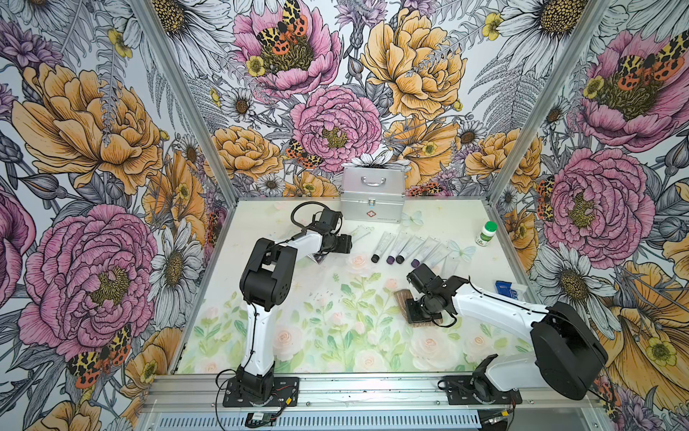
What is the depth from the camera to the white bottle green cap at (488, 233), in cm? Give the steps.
Physical size ≈ 11.1 cm
Edges: (480, 245), (495, 221)
Size in pixels = √((495 − 480)² + (245 − 221)²) = 28 px
Focal length ≈ 270 px
Depth = focal length × physical size / size in pixels = 270 × 11.1 / 28 = 107.0 cm
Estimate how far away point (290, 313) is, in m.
0.90
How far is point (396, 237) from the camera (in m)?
1.10
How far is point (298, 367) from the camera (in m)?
0.80
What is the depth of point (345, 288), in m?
0.96
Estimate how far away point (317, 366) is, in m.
0.80
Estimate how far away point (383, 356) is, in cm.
81.8
